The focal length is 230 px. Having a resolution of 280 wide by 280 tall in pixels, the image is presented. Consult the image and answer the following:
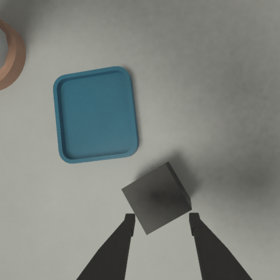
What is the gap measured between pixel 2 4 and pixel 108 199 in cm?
28.5

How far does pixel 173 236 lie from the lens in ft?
0.838

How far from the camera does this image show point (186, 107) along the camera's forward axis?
26.0cm

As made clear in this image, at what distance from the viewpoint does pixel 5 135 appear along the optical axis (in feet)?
0.988

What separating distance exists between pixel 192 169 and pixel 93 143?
11.9 cm

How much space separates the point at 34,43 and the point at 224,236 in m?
0.321

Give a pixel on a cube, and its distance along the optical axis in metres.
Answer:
(158, 198), 0.213 metres

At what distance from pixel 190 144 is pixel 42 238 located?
20.8 cm

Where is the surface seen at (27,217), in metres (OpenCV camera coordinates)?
(-0.134, 0.094, 0.290)

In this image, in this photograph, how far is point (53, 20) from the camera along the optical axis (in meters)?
0.297

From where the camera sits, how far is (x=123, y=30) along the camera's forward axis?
27.9cm

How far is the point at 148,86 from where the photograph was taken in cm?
27.0

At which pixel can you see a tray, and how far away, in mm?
(95, 115), 277 mm

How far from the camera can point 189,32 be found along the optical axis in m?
0.263

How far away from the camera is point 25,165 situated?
29.4cm

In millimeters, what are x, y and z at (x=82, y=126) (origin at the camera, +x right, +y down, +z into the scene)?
(-67, -16, 279)

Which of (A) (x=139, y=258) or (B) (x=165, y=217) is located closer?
(B) (x=165, y=217)
